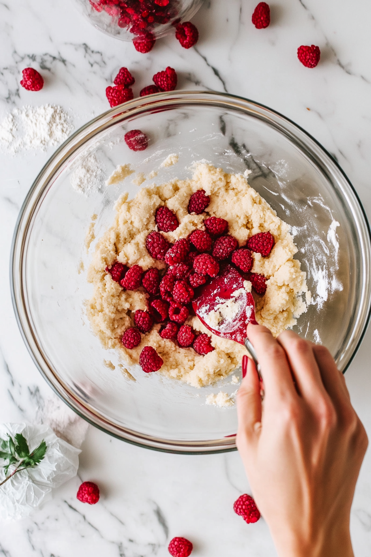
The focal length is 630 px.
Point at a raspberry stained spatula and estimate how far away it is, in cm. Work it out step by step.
Pixel: (226, 307)
Edge pixels: (216, 276), (258, 370)
Size in the image = √((258 − 216)² + (370 − 276)²) = 103 px
True size ≈ 8.5 cm
Depth = focal length × true size ÷ size in the image = 630 × 8.5 ÷ 103 = 52.0 cm
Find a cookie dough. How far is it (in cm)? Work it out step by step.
Pixel: (134, 251)
Edge pixels: (89, 318), (288, 226)
Size in the image = √((288 − 89)² + (318 − 226)²) = 219 px
True size ≈ 18.5 cm
Depth = focal length × true size ÷ size in the image = 630 × 18.5 ÷ 219 = 53.2 cm
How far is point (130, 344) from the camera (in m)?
0.528
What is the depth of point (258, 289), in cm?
53.4
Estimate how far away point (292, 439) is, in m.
0.385
